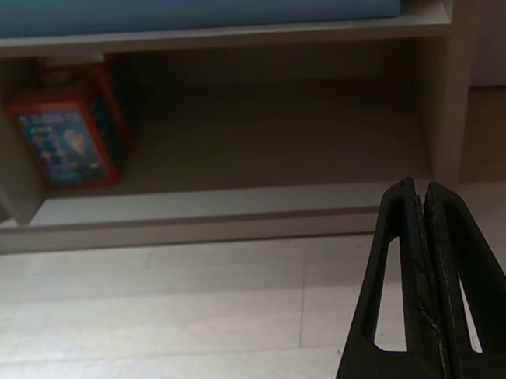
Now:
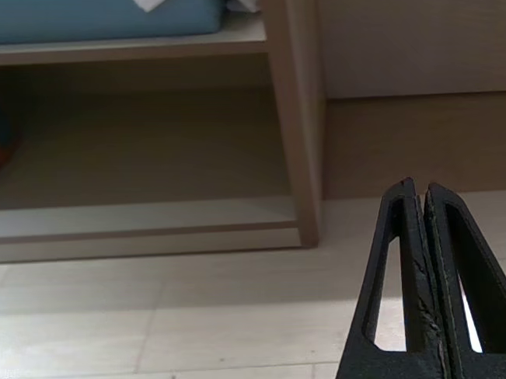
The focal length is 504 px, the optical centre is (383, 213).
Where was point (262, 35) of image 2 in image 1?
[446, 18]
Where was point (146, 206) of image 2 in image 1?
[283, 190]
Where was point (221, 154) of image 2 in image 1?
[344, 140]
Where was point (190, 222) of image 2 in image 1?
[330, 204]
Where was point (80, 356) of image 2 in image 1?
[243, 332]
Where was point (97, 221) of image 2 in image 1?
[239, 204]
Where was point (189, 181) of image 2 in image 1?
[319, 166]
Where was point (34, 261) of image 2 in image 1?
[174, 243]
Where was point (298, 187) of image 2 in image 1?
[444, 169]
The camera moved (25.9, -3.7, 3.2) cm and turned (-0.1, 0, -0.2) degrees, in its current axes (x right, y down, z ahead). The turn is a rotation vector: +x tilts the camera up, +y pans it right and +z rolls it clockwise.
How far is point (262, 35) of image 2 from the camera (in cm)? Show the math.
In image 1: (446, 18)
Lens distortion: small
With the camera's turn undone = (446, 18) rotated by (0.1, 0, 0.2) degrees = (447, 17)
Shift in x = 447 - 262 = 185 px
Pixels from centre = 447 - 383 = 64 px
Depth = (focal length × move right - pixels from centre × move ahead) / shift = (504 × 25.9 - 64 × 3.2) / 185 = (13053.6 - 204.8) / 185 = 12848.8 / 185 = 69.5 cm
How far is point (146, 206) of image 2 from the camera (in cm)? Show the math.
In image 1: (283, 190)
Lens distortion: small
With the camera's turn undone = (283, 190) rotated by (0.1, 0, 0.2) degrees = (283, 189)
Shift in x = 283 - 146 = 137 px
Pixels from centre = 283 - 383 = -100 px
Depth = (focal length × move right - pixels from centre × move ahead) / shift = (504 × 25.9 - (-100) × 3.2) / 137 = (13053.6 - (-320)) / 137 = 13373.6 / 137 = 97.6 cm
